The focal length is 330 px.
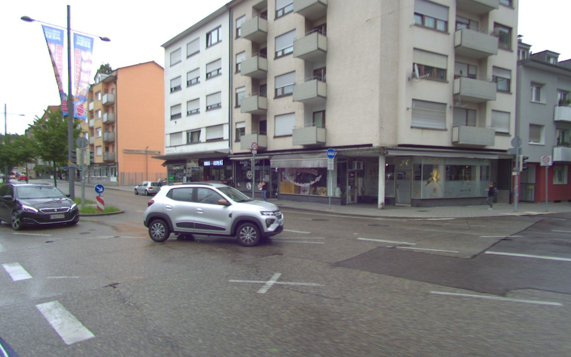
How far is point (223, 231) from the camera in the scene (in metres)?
7.96

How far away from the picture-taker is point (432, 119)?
20.7m

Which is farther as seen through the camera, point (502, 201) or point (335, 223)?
point (502, 201)

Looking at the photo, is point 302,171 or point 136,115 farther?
point 136,115

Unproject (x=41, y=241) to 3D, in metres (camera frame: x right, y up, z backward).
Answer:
(-6.47, -1.64, -8.52)

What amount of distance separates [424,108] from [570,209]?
12.3m

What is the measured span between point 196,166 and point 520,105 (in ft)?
95.2

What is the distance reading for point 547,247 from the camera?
66.8 feet

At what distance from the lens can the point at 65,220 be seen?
10.9 meters

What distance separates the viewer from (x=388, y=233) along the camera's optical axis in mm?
10576

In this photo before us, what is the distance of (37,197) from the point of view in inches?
470

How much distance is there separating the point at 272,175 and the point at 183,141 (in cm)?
1054

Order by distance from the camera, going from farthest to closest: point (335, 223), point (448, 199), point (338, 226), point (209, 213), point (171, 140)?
point (171, 140) > point (448, 199) > point (335, 223) > point (338, 226) > point (209, 213)

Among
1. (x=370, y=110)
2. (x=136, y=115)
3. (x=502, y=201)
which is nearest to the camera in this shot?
(x=370, y=110)

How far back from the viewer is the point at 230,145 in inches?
1149

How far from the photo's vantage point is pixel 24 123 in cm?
2276

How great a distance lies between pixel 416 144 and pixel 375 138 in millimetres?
2555

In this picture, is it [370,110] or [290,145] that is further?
[290,145]

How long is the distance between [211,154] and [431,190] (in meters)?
17.3

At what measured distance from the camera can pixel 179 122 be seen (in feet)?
117

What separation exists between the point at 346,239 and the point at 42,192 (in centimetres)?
1108

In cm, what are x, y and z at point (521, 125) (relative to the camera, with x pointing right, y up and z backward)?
(1674, 367, -2481)

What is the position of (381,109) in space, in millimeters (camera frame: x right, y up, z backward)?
(5385, 3795, -19328)
